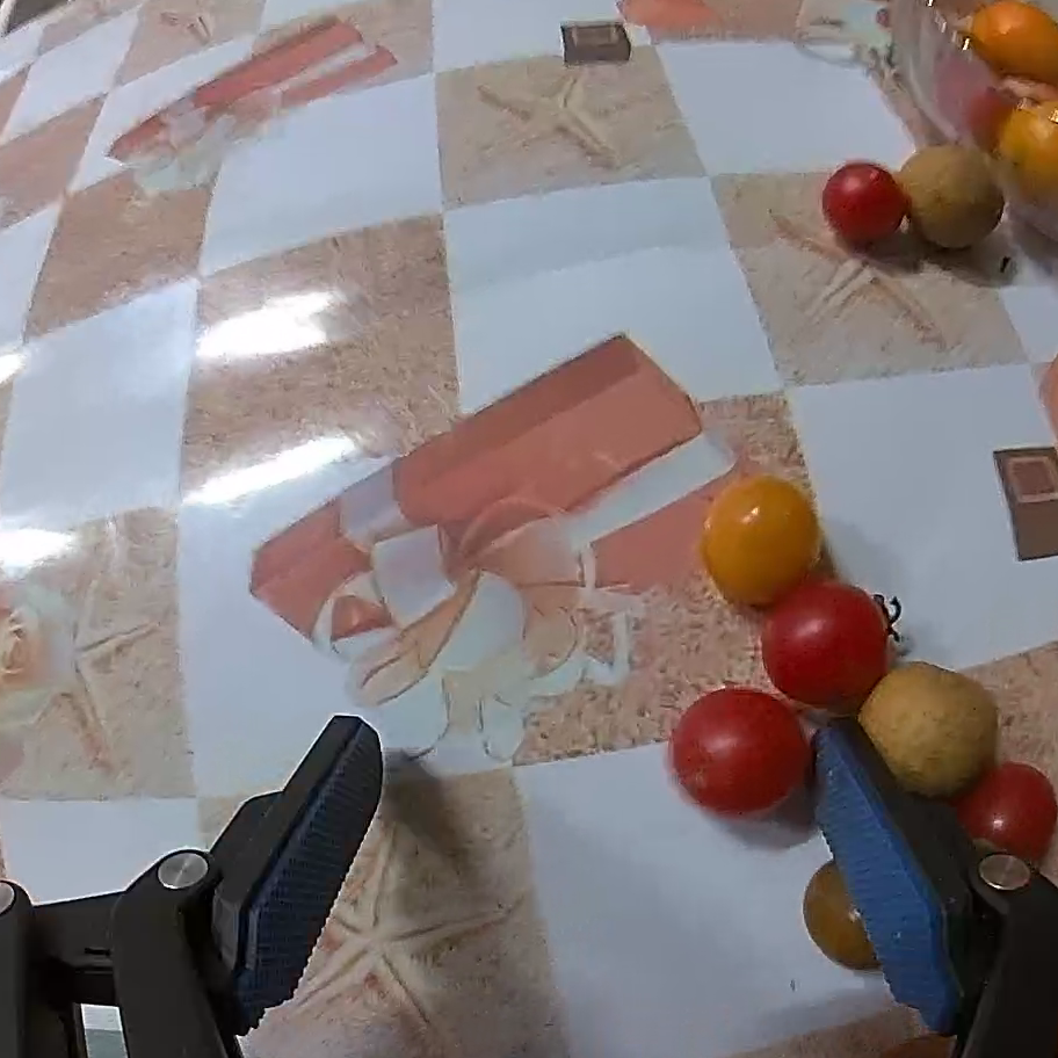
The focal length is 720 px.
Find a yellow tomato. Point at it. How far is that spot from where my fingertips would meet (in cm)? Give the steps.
Where the fingertips would meet: pixel (591, 722), depth ≈ 13.1 cm
Yellow tomato: pixel (762, 537), depth ≈ 11.8 cm
Ahead = object depth - fingertip depth = 11.8 - 13.1 = -1.3 cm
Right of the fingertips ≈ 2.9 cm
Down from the fingertips ≈ -3.5 cm
Straight-line distance = √(ahead² + right² + down²) = √((-1.3)² + 2.9² + (-3.5)²) = 4.7 cm
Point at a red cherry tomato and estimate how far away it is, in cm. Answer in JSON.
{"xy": [1007, 810], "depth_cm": 10.0}
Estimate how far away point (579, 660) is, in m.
0.128
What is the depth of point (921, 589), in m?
0.131
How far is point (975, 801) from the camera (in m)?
0.103
